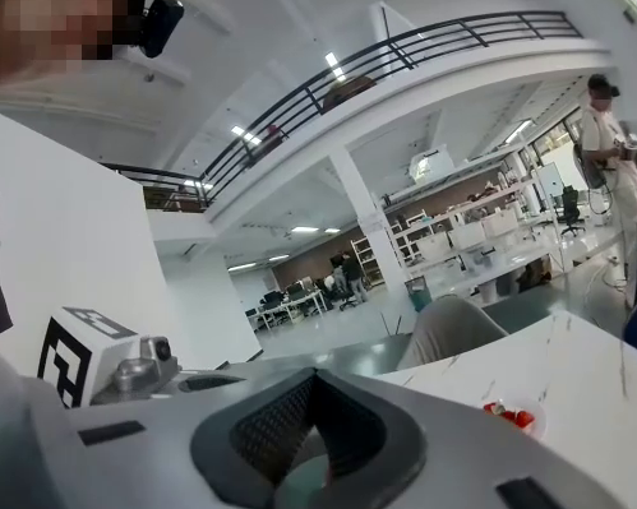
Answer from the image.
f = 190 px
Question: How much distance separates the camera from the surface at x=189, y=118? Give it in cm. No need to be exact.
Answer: 311 centimeters

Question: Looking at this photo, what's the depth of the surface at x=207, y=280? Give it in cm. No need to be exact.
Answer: 395 centimeters

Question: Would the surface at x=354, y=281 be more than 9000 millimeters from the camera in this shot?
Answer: no

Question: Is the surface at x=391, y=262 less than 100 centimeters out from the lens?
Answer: no

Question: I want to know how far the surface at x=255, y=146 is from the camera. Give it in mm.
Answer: 2908 millimeters

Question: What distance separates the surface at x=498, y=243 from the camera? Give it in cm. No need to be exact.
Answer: 166 centimeters

